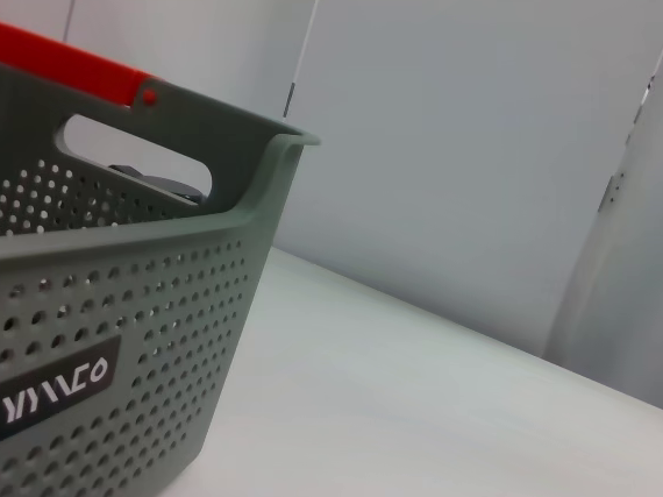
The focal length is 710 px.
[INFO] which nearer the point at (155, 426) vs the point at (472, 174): the point at (155, 426)
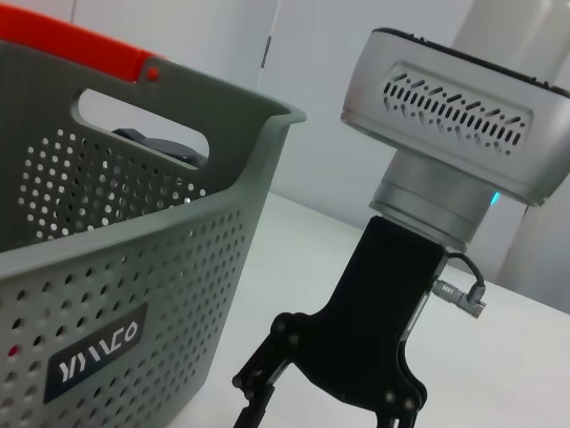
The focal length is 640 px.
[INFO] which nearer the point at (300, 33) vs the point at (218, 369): the point at (218, 369)
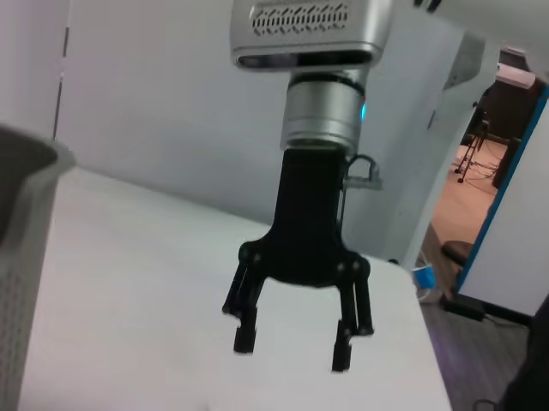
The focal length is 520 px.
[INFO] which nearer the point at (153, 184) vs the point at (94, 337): the point at (94, 337)
